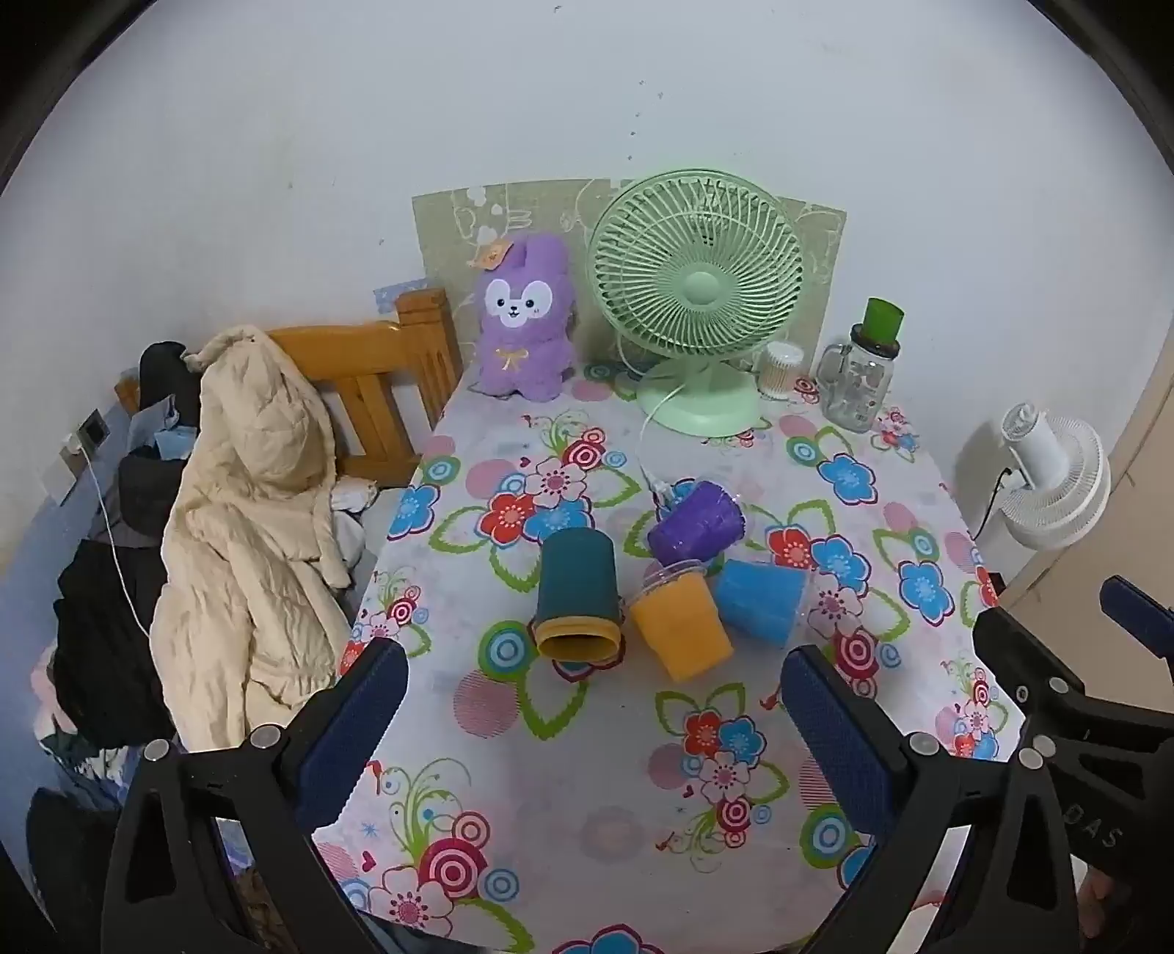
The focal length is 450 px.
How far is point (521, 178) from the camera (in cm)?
46.8
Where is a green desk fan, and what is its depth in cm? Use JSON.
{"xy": [695, 269], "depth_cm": 36.0}
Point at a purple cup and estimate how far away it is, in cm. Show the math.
Location: (706, 521)
Edges: (674, 509), (718, 553)
Size in the image = √((718 - 674)² + (553 - 509)²) = 62 px
Actual size ≈ 5.7 cm
Distance = focal length × actual size / size in the image = 450 × 5.7 / 62 = 41.4 cm
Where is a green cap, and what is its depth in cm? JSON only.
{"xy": [882, 316], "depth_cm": 44.4}
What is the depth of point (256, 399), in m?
0.53
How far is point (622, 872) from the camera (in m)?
0.25
